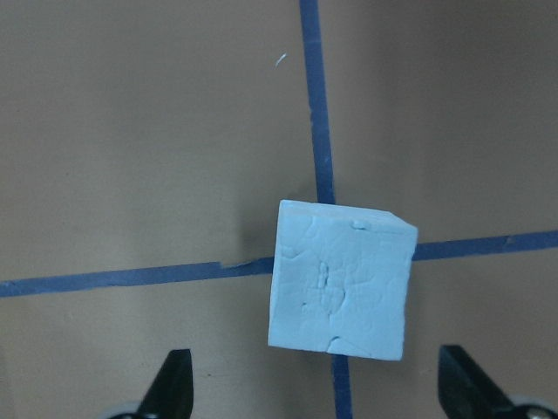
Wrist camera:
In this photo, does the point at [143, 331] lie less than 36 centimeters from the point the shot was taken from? yes
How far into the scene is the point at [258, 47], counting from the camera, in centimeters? about 21.7 centimeters
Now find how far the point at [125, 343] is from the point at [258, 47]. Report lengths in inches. about 7.4 inches
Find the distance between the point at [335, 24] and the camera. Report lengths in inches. about 8.5 inches
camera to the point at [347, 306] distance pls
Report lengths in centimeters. about 17.4 centimeters
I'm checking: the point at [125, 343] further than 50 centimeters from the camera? no
